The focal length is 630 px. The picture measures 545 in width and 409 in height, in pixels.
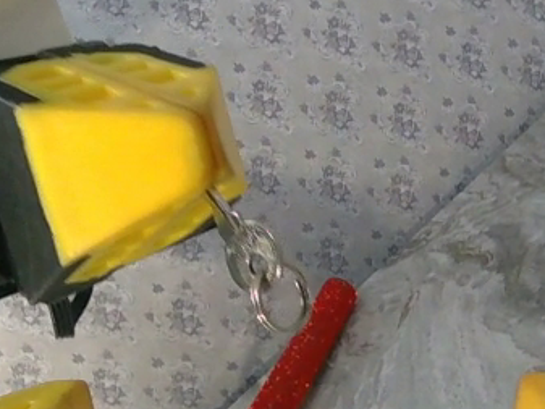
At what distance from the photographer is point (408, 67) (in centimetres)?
75.2

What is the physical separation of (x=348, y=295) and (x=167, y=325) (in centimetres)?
21.4

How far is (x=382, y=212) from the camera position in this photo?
770mm

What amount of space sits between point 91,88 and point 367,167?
2.088 feet

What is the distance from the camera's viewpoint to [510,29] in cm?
77.1

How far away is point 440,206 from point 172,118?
2.296 feet

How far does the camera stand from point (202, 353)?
749 mm

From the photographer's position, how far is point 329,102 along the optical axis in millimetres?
740

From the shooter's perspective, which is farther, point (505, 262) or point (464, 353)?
point (505, 262)

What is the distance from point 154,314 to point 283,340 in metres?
0.16

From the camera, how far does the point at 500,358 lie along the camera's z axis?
461 millimetres

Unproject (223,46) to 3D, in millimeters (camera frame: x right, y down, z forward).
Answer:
(-54, -180, 709)

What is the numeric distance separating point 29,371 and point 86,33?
37.4cm

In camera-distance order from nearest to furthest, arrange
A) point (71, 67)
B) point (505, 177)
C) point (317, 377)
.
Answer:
point (71, 67)
point (317, 377)
point (505, 177)

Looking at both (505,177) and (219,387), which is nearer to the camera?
(505,177)

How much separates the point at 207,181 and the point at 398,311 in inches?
20.44

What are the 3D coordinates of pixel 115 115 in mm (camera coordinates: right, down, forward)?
(-31, -18, 126)

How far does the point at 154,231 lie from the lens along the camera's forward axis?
0.469ft

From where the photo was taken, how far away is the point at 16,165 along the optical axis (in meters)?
0.14

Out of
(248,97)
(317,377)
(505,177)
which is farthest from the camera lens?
(248,97)

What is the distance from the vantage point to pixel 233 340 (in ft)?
2.47

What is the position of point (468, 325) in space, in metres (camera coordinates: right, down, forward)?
(0.162, 0.100, 0.521)

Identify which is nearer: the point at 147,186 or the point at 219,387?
the point at 147,186
